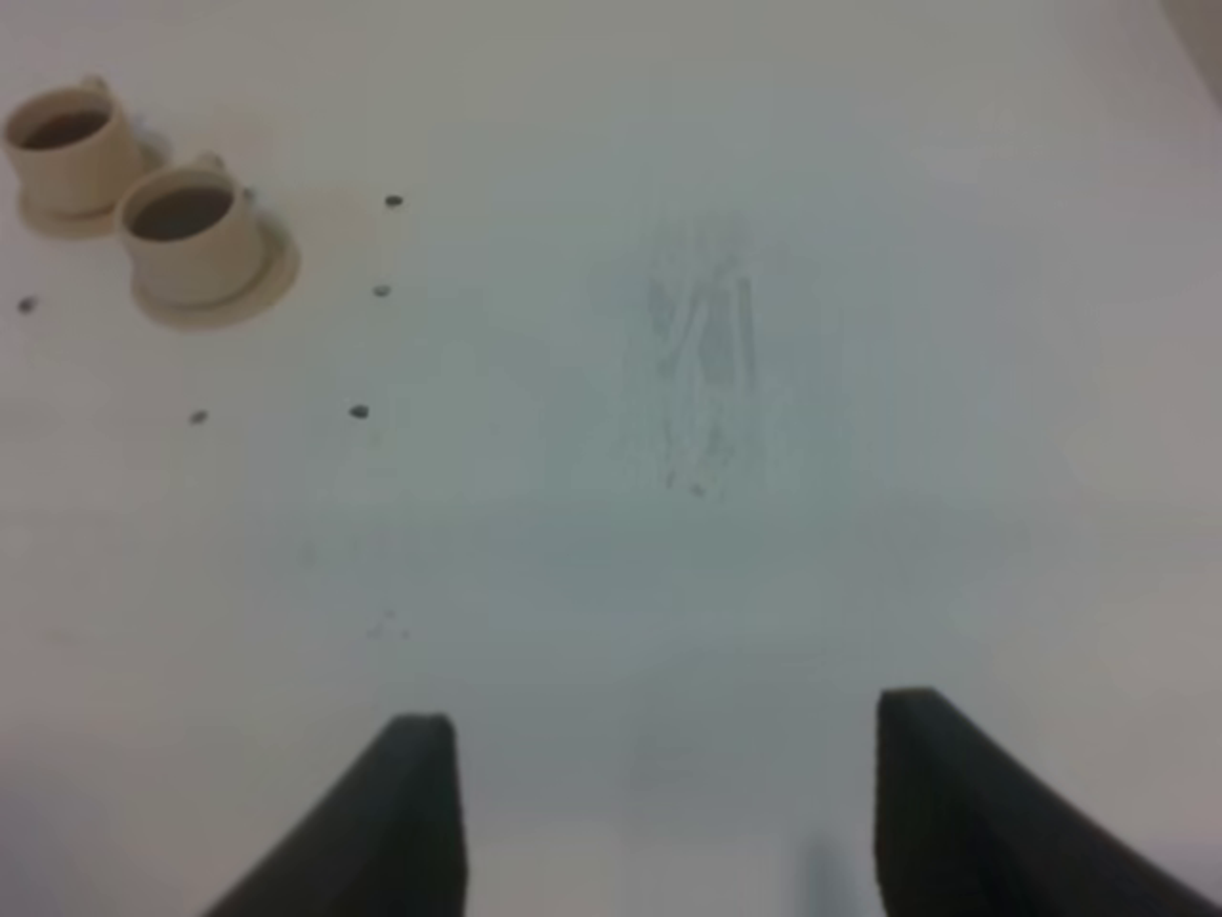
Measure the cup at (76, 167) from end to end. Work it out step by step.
True size ≈ 6.7 cm
Endpoints: (51, 92), (98, 228)
Size in pixels = √((98 − 51)² + (228 − 92)²) = 144 px
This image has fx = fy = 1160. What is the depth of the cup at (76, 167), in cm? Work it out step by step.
Depth = focal length × true size ÷ size in pixels = 1160 × 6.7 ÷ 144 = 54.0 cm
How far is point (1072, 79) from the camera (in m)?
0.614
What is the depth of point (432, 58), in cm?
65.4
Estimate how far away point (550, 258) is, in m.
0.545
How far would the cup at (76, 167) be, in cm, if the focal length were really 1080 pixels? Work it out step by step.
Depth = focal length × true size ÷ size in pixels = 1080 × 6.7 ÷ 144 = 50.2 cm
